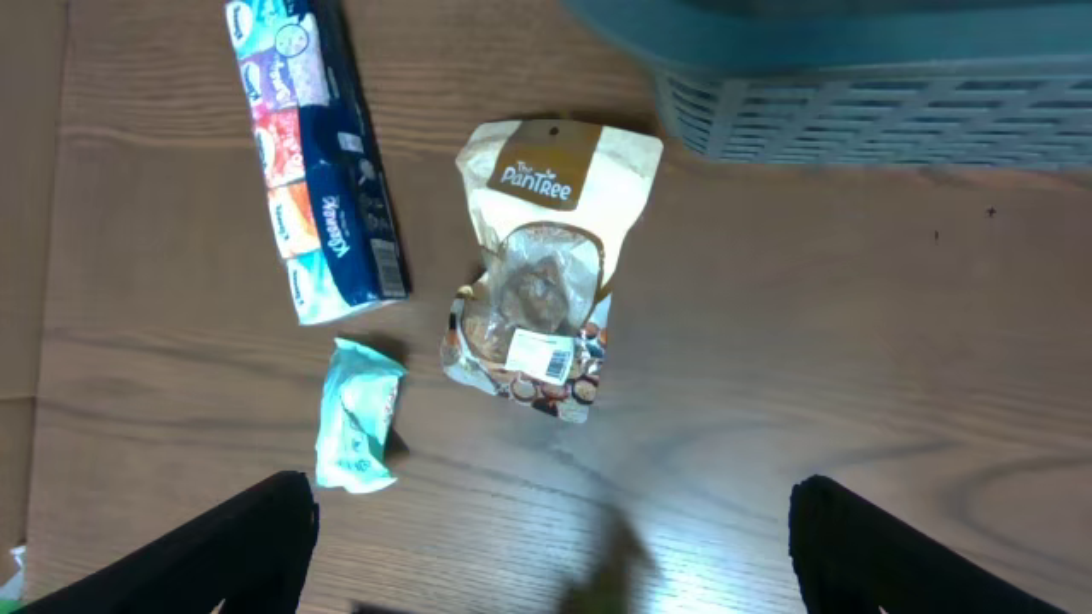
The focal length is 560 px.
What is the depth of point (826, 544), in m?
0.08
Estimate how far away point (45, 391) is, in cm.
53.3
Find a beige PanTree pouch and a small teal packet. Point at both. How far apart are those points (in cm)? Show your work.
Beige PanTree pouch: at (558, 173), depth ≈ 39.0 cm
Small teal packet: at (365, 374), depth ≈ 42.4 cm
Offset across the image ≈ 20.7 cm
Depth offset = 42.4 - 39.0 = 3.4 cm
Straight-line distance = √(offset across the image² + depth offset²) = √(20.7² + 3.4²) = 21.0 cm
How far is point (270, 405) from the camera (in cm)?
48.8
